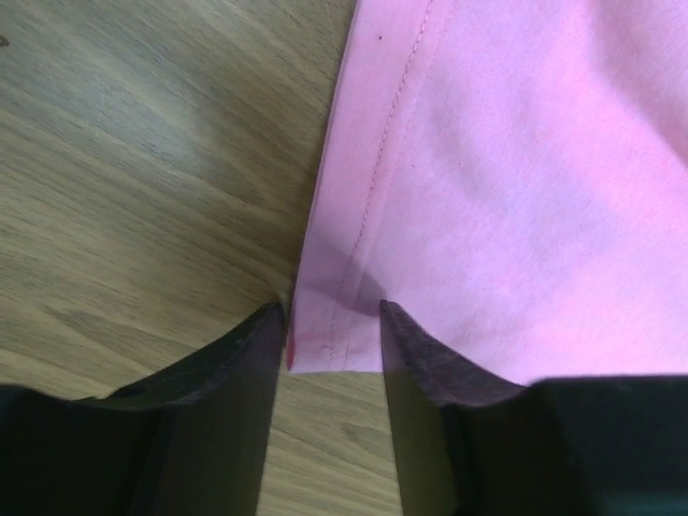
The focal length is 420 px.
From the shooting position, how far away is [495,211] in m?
0.133

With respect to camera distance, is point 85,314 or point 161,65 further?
point 85,314

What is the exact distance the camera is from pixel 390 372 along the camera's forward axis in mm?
111

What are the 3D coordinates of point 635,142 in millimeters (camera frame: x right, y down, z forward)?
(89, -37, 128)

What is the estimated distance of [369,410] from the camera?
0.592 feet

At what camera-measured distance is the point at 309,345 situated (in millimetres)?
152

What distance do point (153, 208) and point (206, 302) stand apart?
0.037m

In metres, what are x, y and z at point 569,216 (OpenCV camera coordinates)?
(0.073, -0.016, 0.137)

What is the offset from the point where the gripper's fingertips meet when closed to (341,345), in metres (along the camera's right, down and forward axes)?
(0.004, 0.014, 0.005)

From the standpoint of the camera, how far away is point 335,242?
0.445ft

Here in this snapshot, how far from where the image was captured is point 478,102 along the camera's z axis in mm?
117

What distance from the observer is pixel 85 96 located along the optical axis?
0.109 metres

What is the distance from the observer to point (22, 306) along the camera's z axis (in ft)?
0.446

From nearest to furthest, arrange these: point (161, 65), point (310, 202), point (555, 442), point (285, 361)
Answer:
1. point (555, 442)
2. point (161, 65)
3. point (310, 202)
4. point (285, 361)

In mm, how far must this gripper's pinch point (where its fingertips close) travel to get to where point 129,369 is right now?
77

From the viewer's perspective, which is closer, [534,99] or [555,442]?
[555,442]

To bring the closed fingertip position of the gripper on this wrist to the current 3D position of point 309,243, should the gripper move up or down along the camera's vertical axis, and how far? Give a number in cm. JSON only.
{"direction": "up", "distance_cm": 2.3}

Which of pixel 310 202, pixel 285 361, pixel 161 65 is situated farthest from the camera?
pixel 285 361

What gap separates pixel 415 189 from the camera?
0.129m

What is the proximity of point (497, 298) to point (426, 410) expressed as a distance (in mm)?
100

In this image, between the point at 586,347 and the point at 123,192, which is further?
the point at 586,347

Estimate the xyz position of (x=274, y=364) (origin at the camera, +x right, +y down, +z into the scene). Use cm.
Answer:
(-2.2, 3.0, 12.6)

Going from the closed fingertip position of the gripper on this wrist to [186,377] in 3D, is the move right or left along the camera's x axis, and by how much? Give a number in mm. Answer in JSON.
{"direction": "left", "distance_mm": 25}

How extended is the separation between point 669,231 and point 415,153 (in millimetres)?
97

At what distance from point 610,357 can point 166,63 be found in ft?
0.625

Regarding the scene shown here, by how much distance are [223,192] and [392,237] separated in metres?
0.054

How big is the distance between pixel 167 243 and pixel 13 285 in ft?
0.167
